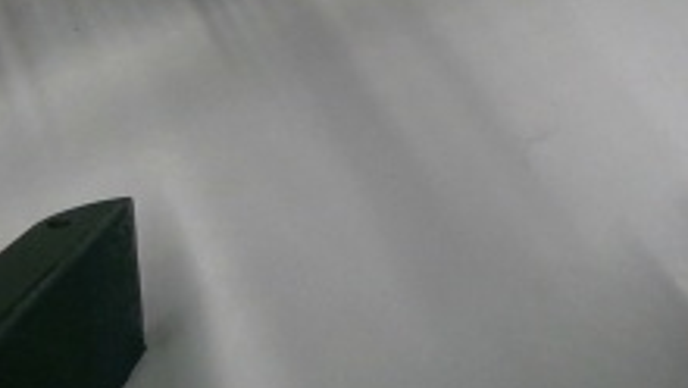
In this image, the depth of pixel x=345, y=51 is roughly 126 mm.
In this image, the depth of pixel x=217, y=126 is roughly 119 mm.
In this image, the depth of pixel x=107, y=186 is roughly 115 mm.
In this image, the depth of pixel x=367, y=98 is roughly 121 mm.
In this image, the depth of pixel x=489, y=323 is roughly 102 mm.
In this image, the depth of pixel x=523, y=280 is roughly 105 mm.
